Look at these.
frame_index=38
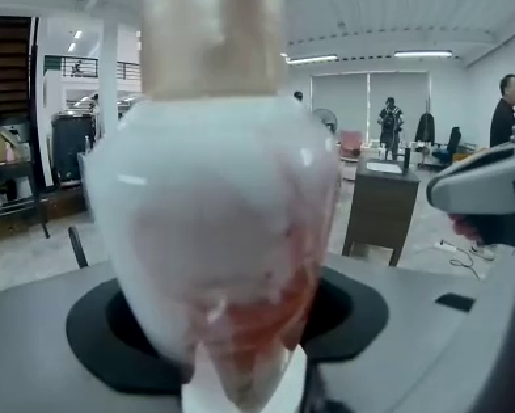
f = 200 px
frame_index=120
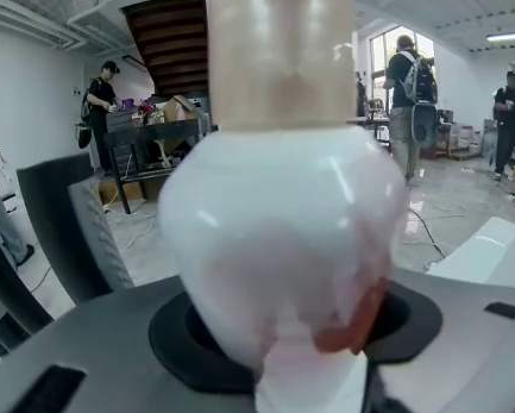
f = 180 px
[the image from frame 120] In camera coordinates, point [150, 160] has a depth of 7ft.
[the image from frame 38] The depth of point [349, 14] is 7ft.
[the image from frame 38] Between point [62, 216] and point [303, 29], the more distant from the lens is point [303, 29].
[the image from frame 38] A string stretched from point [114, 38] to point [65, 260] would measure 9ft.
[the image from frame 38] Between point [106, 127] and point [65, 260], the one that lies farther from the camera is point [106, 127].
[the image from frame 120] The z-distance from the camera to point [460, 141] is 8ft.
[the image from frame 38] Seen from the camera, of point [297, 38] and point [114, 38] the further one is point [297, 38].
